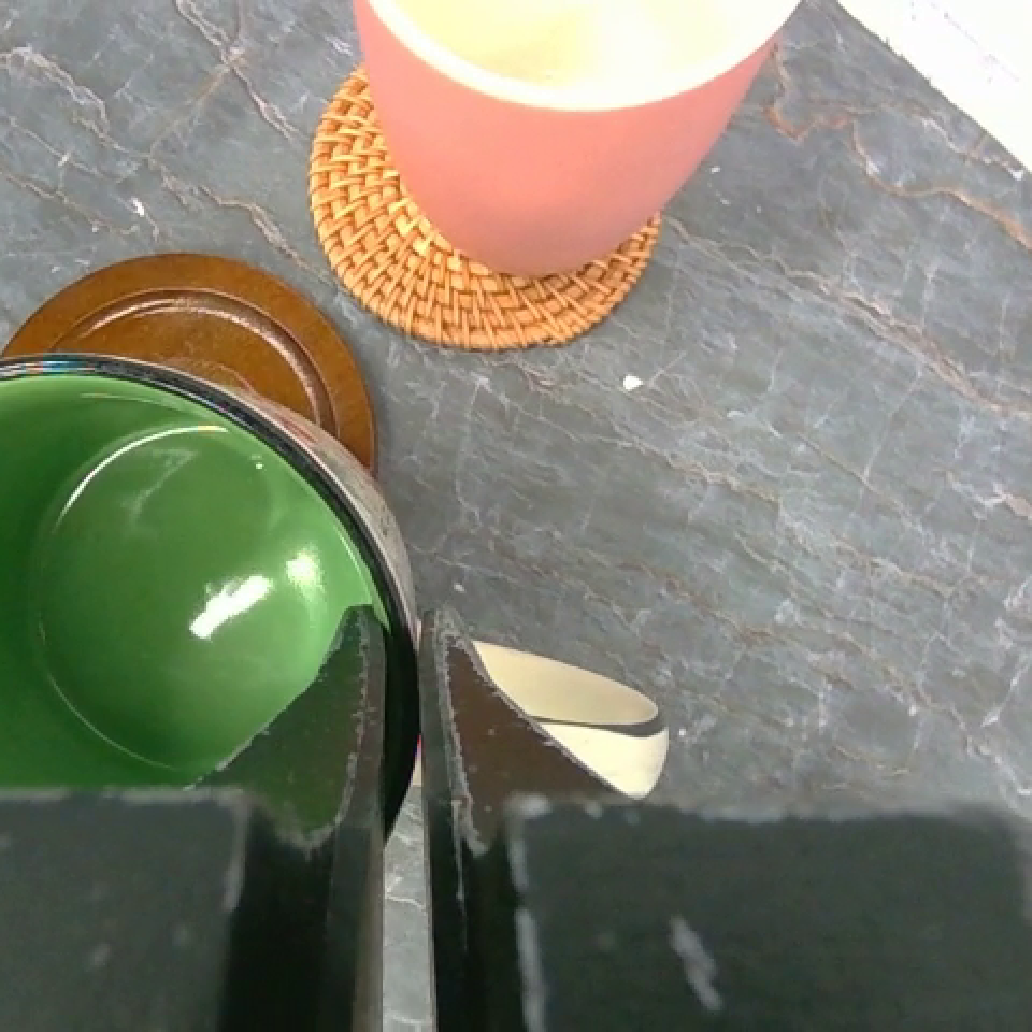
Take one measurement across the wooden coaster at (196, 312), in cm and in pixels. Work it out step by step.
Physical span ~ 8.9 cm
Edge pixels: (62, 290), (364, 383)
Span in the image = sqrt((364 - 62)**2 + (383 - 290)**2) = 316 px
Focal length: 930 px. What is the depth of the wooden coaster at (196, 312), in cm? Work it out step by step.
Depth = focal length * physical span / span in the image = 930 * 8.9 / 316 = 26.2 cm
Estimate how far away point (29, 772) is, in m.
0.178
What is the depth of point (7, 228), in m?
0.267
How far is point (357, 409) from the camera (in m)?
0.249
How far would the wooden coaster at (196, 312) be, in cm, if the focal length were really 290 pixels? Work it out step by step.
Depth = focal length * physical span / span in the image = 290 * 8.9 / 316 = 8.2 cm
